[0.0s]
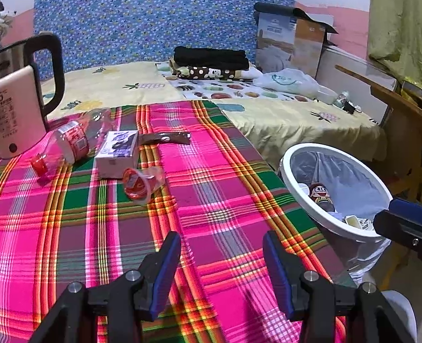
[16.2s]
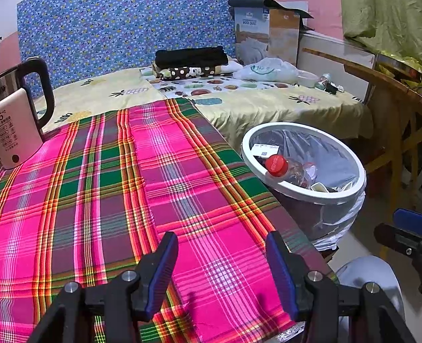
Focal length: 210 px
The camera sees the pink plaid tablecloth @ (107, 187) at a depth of 28.0 centimetres.
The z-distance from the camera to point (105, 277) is 17.2 centimetres.
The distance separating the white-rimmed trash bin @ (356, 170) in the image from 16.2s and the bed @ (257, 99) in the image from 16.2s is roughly 58.1 centimetres.
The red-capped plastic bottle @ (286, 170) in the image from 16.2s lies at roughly 27.8 centimetres from the camera.
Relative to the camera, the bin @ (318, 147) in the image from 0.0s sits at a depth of 39.4 centimetres.
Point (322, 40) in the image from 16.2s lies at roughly 104.2 centimetres from the camera.
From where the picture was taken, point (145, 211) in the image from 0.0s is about 22.5 centimetres away.
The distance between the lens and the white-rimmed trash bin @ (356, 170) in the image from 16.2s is 32.5 centimetres.
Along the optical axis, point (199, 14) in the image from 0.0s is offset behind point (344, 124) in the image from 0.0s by 32.6 centimetres.
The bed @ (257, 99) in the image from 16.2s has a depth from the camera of 81.6 centimetres.
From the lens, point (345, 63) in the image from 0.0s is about 102.9 centimetres away.
